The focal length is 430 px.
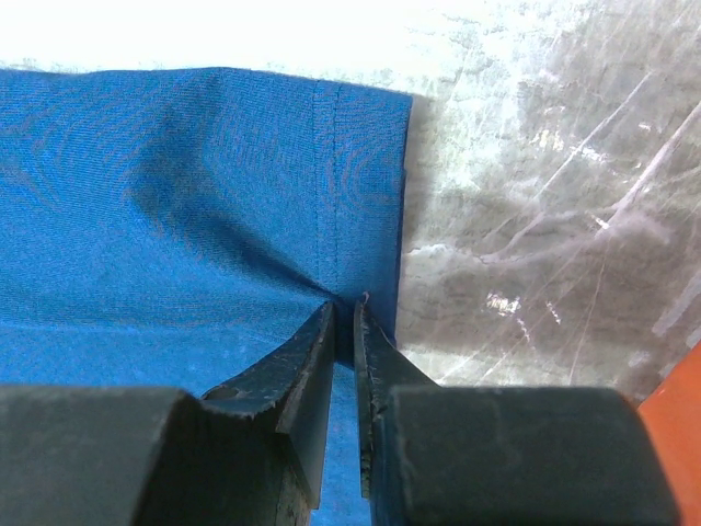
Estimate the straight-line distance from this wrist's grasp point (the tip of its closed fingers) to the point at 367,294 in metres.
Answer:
0.011

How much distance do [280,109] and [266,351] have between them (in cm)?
9.0

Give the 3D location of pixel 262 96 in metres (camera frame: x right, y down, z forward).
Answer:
(-0.028, -0.047, 0.125)

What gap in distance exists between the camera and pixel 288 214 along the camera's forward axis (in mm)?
141

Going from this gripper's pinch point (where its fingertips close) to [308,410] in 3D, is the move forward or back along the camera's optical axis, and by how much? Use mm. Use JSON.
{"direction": "back", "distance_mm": 54}

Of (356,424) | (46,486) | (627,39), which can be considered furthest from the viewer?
(356,424)

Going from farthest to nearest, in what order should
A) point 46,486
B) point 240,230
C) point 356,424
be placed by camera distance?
point 356,424
point 240,230
point 46,486

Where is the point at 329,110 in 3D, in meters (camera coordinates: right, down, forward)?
(-0.009, -0.044, 0.125)

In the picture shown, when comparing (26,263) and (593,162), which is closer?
(593,162)

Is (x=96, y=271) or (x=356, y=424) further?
(x=356, y=424)

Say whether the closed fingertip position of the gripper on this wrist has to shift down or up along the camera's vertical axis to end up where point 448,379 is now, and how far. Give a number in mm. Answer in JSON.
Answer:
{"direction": "down", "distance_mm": 28}

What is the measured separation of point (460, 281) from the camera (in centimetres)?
14.9

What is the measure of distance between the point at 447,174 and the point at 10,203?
0.146 m

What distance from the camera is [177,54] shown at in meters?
0.121

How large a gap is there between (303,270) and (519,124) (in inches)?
3.25

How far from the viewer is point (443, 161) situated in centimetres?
13.1

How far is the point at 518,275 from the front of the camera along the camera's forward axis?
0.147 meters

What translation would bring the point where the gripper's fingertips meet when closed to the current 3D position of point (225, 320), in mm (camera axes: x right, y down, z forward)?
(-45, 4, 13)

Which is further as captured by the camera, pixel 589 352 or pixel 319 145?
pixel 589 352

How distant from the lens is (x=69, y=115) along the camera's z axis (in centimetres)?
12.9

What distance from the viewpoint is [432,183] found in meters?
0.134

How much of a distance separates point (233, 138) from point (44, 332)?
0.117 m

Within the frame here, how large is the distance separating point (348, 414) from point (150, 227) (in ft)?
0.341

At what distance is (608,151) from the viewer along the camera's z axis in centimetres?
12.7

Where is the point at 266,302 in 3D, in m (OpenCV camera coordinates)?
(-0.034, 0.015, 0.156)

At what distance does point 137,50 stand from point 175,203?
0.045 meters

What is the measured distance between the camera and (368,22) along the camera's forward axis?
0.379 ft
